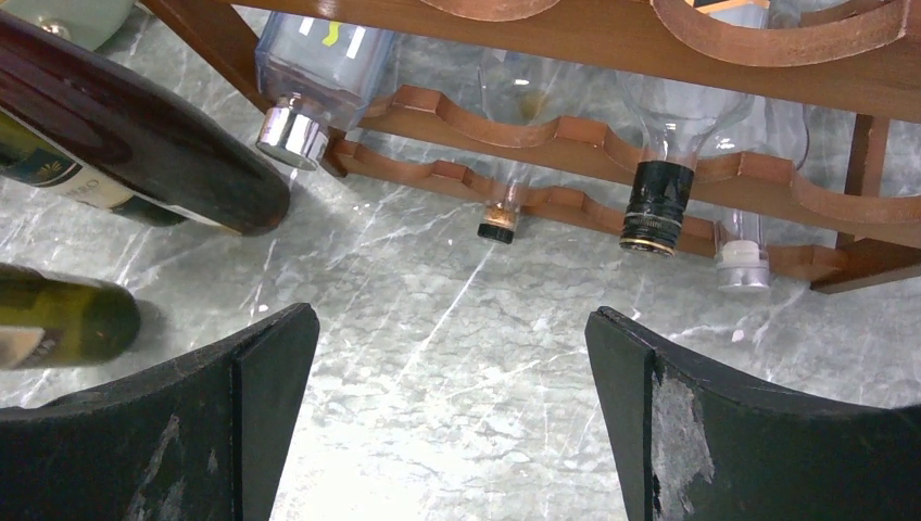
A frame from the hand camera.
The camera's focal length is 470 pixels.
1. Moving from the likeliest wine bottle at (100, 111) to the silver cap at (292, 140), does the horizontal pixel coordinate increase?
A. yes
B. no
A.
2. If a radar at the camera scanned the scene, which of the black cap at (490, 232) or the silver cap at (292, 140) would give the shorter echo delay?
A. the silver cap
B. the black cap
A.
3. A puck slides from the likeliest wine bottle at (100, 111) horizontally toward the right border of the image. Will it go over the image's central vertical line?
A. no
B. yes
B.
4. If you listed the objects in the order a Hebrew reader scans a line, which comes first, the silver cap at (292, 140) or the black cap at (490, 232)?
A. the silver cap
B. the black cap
B.
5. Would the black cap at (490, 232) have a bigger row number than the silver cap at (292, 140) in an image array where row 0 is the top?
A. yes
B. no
A.
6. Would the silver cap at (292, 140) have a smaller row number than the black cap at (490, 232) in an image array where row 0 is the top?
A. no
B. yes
B.
